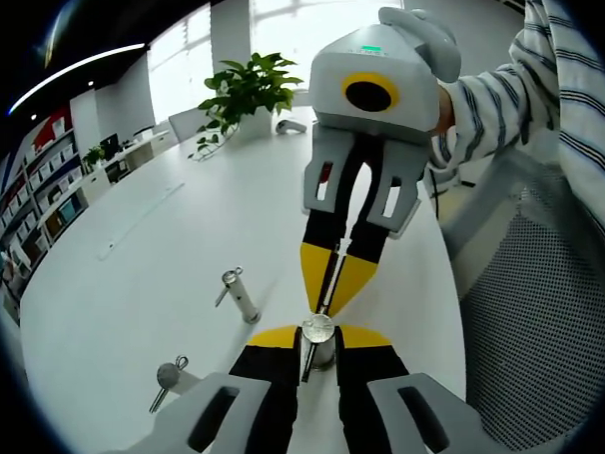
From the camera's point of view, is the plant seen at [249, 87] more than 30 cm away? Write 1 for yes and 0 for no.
1
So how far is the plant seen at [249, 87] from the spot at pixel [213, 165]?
34.6 cm
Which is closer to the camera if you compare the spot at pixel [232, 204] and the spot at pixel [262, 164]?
the spot at pixel [232, 204]
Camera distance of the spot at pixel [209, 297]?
21.3 cm
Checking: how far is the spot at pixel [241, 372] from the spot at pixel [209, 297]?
17.3 cm
